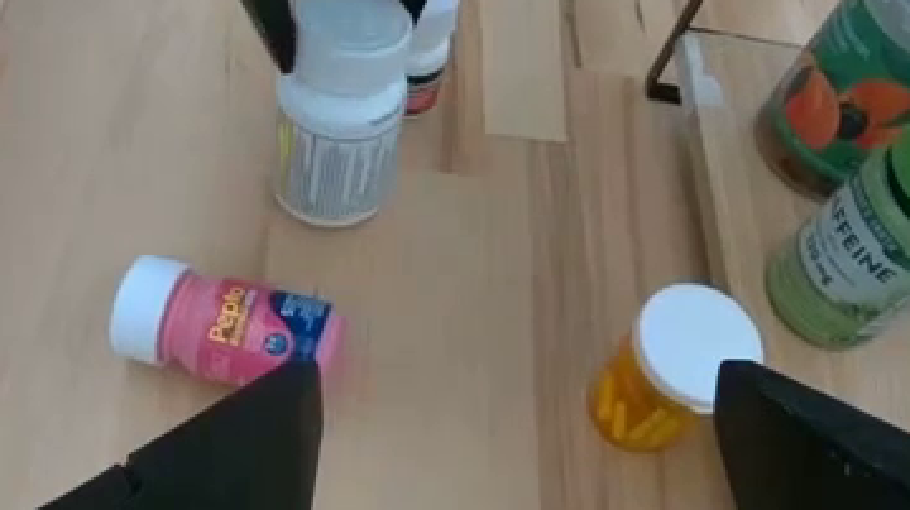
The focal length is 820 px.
Pushing the smaller white bottle @ (x=438, y=54) away from the pink bottle @ (x=231, y=329): right or left, camera view? -> Right.
Which side of the smaller white bottle @ (x=438, y=54), right or left from the camera's view, is farther from the pink bottle @ (x=231, y=329) for a hand to reach in? -> Right.
